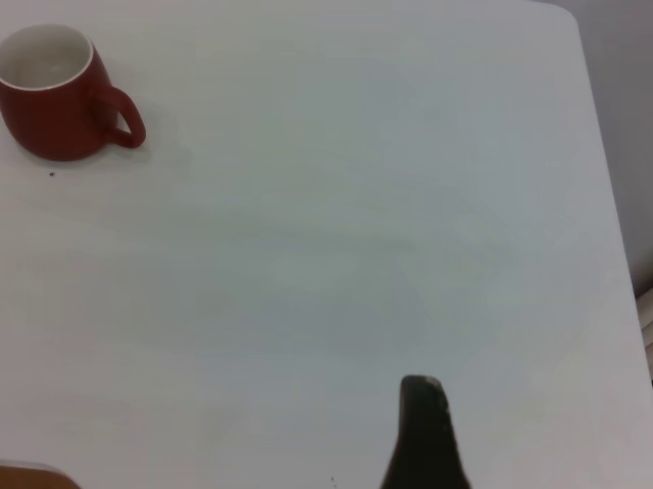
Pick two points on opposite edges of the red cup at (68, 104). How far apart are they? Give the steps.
Real size ≈ 10.6 cm
Edges: (54, 25), (79, 157)
Size in pixels = √((79 - 54)² + (157 - 25)²) = 134 px
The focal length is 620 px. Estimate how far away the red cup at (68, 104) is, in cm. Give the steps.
Distance from the camera = focal length × real size / size in pixels = 620 × 10.6 / 134 = 49.0 cm
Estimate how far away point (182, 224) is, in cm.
52.1
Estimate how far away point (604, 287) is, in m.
0.522
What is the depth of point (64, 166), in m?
0.541
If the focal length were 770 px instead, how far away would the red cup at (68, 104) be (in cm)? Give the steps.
Distance from the camera = focal length × real size / size in pixels = 770 × 10.6 / 134 = 60.9 cm
